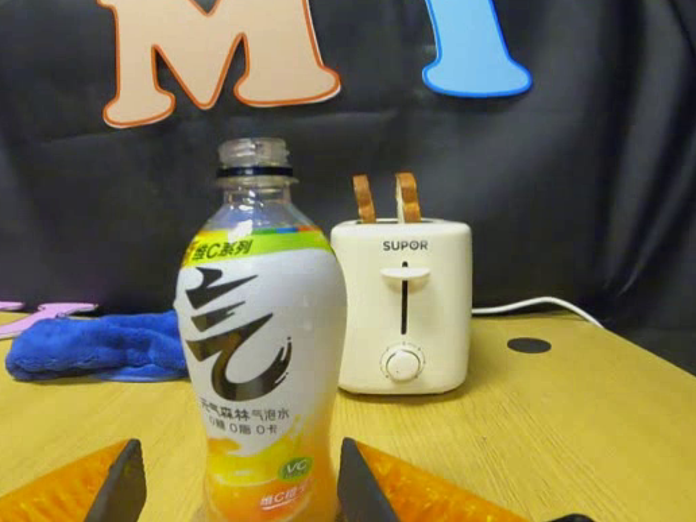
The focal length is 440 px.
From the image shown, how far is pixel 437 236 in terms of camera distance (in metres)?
0.372

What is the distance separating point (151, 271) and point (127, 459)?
59.8 cm

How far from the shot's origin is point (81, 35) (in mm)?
555

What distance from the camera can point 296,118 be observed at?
2.053ft

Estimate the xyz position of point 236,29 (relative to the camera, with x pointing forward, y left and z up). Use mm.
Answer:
(586, 157, 424)

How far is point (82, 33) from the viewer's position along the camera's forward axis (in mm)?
555

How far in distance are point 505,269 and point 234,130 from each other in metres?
0.500

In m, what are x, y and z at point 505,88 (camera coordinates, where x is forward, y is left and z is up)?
(0.645, -0.279, 0.320)

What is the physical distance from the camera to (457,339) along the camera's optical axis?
387mm

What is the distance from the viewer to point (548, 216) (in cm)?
67.5

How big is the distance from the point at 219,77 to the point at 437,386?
0.579 m

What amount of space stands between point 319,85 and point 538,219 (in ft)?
1.401

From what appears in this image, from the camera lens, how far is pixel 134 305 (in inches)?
26.04

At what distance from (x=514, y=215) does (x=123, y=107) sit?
66.6 centimetres

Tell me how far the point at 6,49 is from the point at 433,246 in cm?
84.4

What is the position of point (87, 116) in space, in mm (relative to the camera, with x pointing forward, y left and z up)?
(591, 424, 282)

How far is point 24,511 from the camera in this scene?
0.071m

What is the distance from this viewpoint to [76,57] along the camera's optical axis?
1.848ft
